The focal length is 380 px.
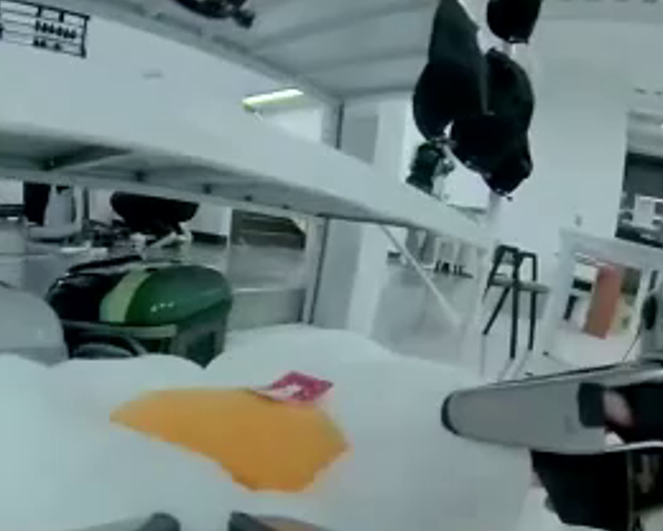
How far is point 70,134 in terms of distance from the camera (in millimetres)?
223

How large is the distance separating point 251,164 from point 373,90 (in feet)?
3.483

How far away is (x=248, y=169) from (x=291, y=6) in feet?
2.078

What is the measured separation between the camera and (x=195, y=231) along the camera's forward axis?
3.546m

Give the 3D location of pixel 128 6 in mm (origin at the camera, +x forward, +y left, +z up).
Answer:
(743, 414, 622)

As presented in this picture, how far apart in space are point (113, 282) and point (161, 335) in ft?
0.463

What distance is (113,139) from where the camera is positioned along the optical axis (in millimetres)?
250

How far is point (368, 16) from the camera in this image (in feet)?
2.685

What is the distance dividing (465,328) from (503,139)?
545 mm

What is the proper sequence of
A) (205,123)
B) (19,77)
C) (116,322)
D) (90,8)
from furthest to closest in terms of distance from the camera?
(90,8) > (116,322) > (205,123) > (19,77)

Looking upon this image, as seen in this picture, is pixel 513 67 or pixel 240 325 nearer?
pixel 513 67

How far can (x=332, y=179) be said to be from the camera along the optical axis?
47.5 cm

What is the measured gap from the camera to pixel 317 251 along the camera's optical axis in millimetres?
1507

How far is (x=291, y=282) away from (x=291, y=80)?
27.53 inches

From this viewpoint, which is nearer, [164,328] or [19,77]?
[19,77]

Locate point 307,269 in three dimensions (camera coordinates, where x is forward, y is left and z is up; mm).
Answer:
(1513, 90, -14)

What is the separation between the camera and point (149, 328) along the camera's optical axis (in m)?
0.566

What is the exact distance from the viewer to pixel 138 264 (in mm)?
662

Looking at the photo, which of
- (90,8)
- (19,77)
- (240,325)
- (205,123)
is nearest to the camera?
(19,77)

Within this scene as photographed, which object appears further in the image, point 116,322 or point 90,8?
point 90,8

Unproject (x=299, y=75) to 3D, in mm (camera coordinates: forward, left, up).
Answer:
(1211, 75, 604)

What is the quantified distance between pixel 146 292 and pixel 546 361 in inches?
101.25

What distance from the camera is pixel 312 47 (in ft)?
3.268
